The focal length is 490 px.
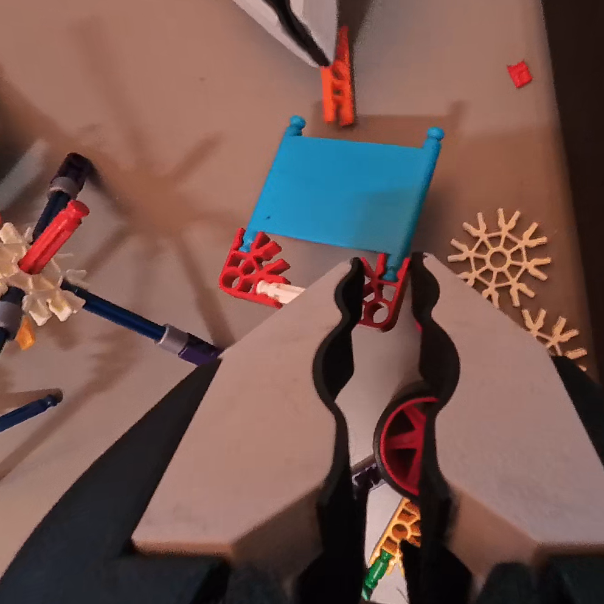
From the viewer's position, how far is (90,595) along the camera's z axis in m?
0.062

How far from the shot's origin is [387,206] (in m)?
0.154

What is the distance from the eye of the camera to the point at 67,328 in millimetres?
246

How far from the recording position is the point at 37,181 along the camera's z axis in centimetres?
24.9

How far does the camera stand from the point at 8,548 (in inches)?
10.26

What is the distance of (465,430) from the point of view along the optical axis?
74mm

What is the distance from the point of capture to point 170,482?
75mm

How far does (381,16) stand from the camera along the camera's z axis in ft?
0.634

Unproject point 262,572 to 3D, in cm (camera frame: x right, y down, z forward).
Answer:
(-0.4, 3.3, 6.0)

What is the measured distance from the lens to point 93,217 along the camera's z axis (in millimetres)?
240
